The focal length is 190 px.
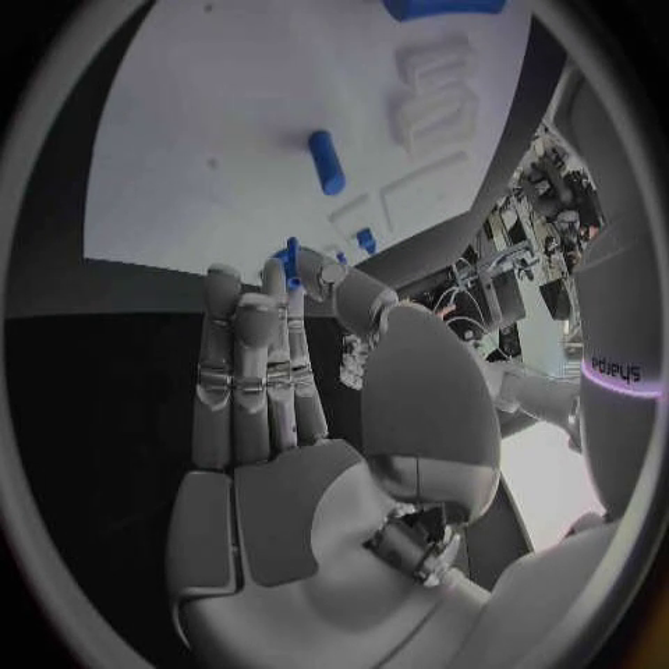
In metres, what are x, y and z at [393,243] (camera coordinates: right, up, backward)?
(0.122, 0.136, -0.326)

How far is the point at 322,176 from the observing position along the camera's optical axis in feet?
0.327

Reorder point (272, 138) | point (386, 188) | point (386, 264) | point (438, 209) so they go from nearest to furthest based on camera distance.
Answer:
point (272, 138)
point (386, 188)
point (438, 209)
point (386, 264)

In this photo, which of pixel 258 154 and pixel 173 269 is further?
pixel 173 269

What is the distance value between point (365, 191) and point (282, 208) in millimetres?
91

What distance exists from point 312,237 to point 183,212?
0.156 meters

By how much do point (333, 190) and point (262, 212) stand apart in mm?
91

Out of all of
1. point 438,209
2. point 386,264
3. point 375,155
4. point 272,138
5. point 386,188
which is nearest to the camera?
point 272,138

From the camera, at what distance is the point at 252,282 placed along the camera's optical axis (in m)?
0.282

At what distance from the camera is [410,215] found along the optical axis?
241mm

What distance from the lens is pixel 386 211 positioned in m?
0.219

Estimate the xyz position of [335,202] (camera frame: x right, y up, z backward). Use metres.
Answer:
(0.007, 0.113, -0.184)

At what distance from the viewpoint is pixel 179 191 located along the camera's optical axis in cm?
9.6

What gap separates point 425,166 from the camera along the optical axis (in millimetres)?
157

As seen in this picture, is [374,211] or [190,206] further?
[374,211]

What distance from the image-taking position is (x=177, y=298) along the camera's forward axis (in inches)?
9.28

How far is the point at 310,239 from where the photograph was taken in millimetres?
233

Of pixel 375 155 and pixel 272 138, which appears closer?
pixel 272 138

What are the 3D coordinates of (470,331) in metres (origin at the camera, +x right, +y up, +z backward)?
(0.977, 0.008, -1.071)

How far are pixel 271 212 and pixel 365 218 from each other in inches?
4.88

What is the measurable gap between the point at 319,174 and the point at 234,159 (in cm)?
6.3

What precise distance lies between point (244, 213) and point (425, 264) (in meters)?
0.540

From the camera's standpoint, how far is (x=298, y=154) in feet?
0.378
